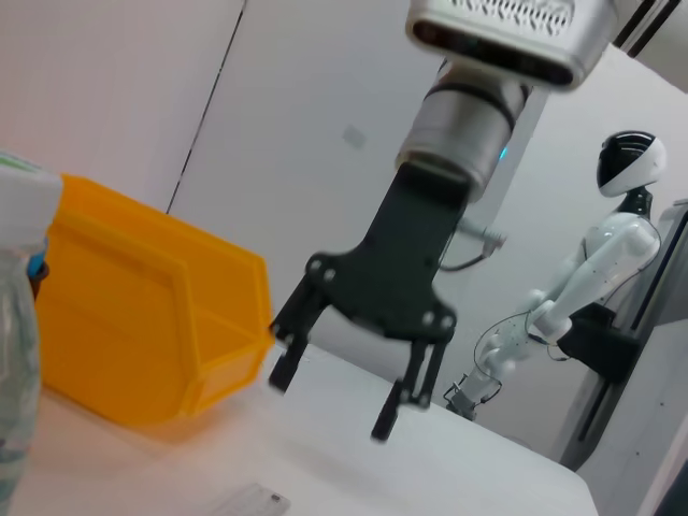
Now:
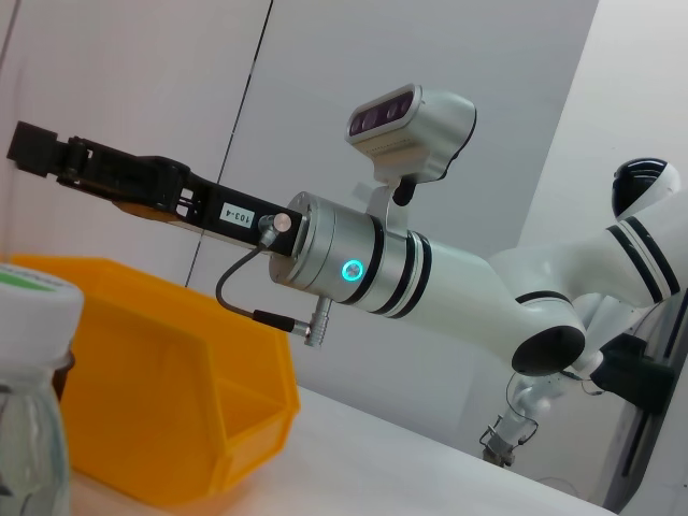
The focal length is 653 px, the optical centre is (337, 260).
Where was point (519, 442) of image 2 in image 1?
[482, 400]
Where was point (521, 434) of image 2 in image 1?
[485, 393]
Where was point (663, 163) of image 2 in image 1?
[651, 138]
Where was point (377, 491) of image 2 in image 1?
[344, 430]
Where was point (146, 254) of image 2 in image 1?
[127, 179]
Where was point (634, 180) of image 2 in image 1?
[621, 151]
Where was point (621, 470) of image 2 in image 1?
[578, 434]
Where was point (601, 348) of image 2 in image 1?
[570, 316]
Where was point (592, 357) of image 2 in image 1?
[561, 323]
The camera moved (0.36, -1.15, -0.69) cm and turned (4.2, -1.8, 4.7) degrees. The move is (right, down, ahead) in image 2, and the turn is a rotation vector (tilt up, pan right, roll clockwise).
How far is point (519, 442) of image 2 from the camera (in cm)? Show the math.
In image 1: (482, 400)
Lens distortion: small
Without the rotation = (482, 400) rotated by (-4.2, 1.8, -4.7) degrees = (520, 439)
Disparity in y = 439 - 442 = -3 px, too small to triangulate
Depth by eye: about 193.2 cm
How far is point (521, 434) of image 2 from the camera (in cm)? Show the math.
In image 1: (485, 393)
Lens distortion: small
Without the rotation = (485, 393) rotated by (-4.2, 1.8, -4.7) degrees = (522, 431)
Disparity in y = 431 - 434 = -3 px, too small to triangulate
Depth by eye: about 191.1 cm
